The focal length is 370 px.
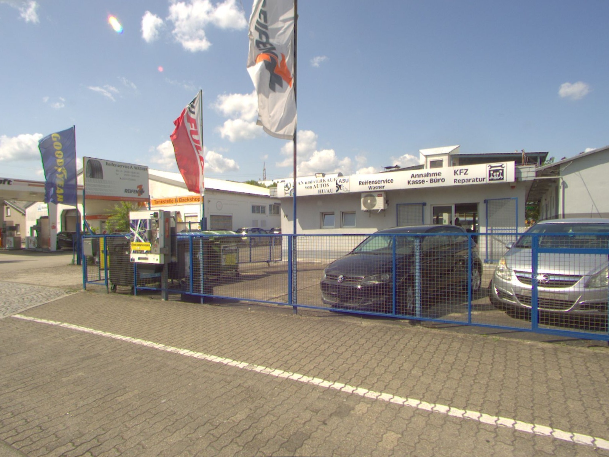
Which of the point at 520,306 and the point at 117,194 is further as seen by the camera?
the point at 117,194

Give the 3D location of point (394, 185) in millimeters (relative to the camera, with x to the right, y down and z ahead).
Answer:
(3325, -1532, 14036)

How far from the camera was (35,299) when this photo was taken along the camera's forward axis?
25.6 feet

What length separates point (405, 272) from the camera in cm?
522

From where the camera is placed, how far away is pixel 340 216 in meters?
15.9

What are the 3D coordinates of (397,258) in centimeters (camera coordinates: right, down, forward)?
(129, 41, 525)

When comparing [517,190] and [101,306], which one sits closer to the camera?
[101,306]

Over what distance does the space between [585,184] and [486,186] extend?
66.1 feet

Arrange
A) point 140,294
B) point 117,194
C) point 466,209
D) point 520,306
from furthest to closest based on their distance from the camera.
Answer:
1. point 466,209
2. point 117,194
3. point 140,294
4. point 520,306

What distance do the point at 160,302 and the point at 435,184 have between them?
10079 millimetres

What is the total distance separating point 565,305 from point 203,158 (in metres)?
10.7

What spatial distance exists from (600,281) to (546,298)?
2.14ft

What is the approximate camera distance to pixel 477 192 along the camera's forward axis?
43.8ft

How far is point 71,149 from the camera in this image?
1654cm

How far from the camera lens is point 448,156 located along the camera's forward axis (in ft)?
243

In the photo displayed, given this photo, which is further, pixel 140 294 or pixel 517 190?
pixel 517 190

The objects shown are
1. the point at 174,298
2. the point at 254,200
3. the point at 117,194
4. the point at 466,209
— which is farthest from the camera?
the point at 254,200

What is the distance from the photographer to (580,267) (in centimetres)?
512

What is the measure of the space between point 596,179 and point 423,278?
29.7 metres

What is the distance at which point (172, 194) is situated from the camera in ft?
103

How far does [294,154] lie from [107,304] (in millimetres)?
4497

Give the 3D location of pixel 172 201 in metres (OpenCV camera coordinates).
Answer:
(-11.18, -2.21, 31.27)

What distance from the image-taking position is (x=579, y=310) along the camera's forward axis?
4958mm
